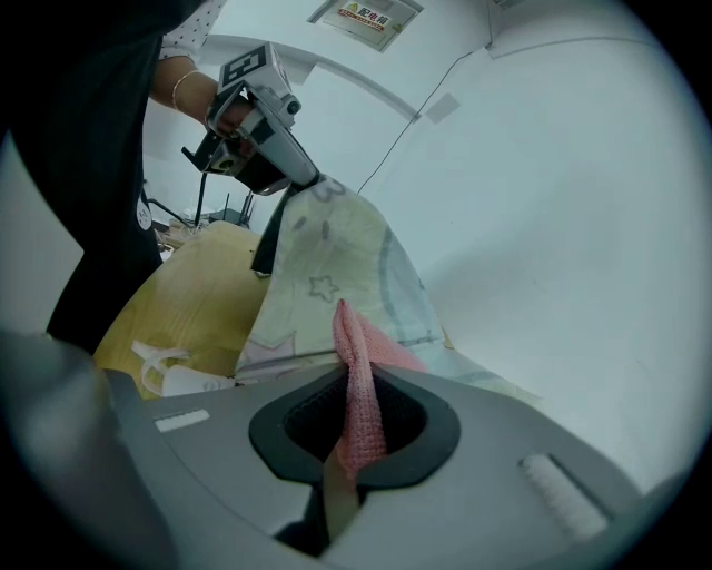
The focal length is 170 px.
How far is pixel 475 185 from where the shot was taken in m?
0.450

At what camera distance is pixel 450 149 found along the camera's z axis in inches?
23.03

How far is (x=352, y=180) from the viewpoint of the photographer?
0.963 meters

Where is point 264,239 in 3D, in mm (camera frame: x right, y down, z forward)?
(-105, -45, 172)

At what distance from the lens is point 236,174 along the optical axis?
0.547ft

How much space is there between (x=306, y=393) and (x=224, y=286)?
0.705ft

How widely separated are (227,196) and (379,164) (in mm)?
981

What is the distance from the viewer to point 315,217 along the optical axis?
0.474 feet

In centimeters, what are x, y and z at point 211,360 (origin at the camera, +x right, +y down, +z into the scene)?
(-14.6, 8.1, 12.8)

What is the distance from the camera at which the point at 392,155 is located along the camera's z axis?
0.882 m

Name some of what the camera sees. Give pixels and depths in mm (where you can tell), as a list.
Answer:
- pink cloth (358, 390): 89 mm
- umbrella canopy (335, 277)

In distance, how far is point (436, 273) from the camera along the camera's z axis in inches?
20.59

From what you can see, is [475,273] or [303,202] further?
[475,273]

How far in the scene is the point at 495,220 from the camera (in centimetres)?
37.4

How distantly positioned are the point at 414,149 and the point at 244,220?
117.2 centimetres

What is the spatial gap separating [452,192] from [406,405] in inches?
27.33

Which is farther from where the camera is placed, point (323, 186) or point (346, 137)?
point (346, 137)

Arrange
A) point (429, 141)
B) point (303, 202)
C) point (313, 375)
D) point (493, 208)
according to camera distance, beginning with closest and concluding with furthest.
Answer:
1. point (313, 375)
2. point (303, 202)
3. point (493, 208)
4. point (429, 141)
